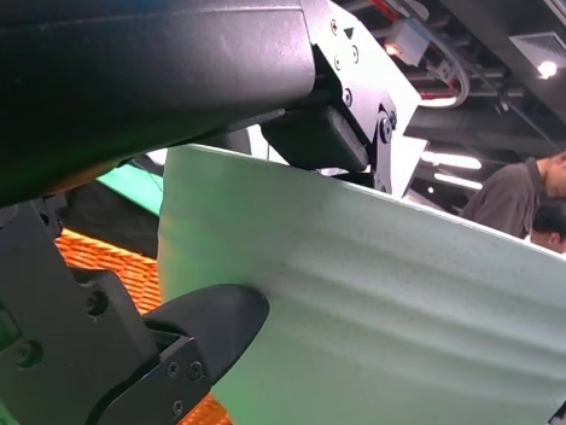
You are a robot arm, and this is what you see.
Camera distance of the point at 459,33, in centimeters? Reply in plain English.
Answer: From the viewpoint of this photo, the point at 459,33 is 425.0 cm away.
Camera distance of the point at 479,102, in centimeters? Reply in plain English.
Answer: From the viewpoint of this photo, the point at 479,102 is 505.9 cm away.
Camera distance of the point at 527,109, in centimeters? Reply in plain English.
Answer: From the viewpoint of this photo, the point at 527,109 is 451.0 cm away.
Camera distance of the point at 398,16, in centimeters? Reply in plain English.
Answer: From the viewpoint of this photo, the point at 398,16 is 425.4 cm away.
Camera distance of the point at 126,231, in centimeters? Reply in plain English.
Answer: From the viewpoint of this photo, the point at 126,231 is 88.1 cm away.
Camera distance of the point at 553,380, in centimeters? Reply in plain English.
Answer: From the viewpoint of this photo, the point at 553,380 is 14.9 cm away.
